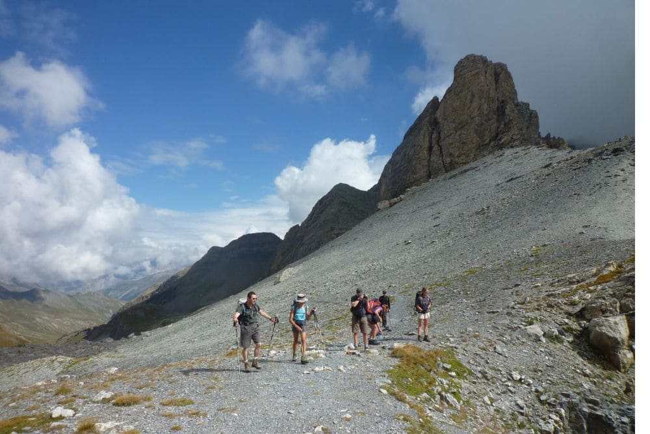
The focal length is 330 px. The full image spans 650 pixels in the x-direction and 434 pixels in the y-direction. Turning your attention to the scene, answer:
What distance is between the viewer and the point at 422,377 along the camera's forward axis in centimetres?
1324

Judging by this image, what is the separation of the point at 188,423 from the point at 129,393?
12.0ft

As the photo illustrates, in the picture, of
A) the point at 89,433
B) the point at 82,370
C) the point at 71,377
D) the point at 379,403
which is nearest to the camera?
the point at 89,433

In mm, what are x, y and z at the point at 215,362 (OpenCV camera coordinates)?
(-5586, 7393, 16844)

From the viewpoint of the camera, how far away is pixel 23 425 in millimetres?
8750

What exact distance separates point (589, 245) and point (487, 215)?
19113 millimetres

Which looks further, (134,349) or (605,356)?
(134,349)

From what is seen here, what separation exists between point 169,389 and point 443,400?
1003 centimetres

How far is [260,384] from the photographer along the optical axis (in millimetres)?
12031

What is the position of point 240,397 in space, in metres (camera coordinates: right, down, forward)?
(-2.78, 5.93, 10.84)

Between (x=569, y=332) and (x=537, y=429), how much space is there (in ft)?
23.4

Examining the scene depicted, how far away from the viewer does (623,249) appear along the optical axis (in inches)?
938

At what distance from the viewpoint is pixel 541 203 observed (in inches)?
1649

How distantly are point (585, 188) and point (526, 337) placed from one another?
108 feet

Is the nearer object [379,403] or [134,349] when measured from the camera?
[379,403]

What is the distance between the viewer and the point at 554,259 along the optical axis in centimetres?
2642

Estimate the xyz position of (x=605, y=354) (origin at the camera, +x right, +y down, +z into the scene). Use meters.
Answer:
(13.18, 6.48, 15.52)

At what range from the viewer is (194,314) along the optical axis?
70.8 m

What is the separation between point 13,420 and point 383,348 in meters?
13.5

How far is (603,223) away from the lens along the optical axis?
1212 inches

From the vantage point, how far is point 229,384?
12.2m

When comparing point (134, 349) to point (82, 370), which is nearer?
point (82, 370)

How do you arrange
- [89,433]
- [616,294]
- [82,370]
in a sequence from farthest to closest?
[82,370]
[616,294]
[89,433]
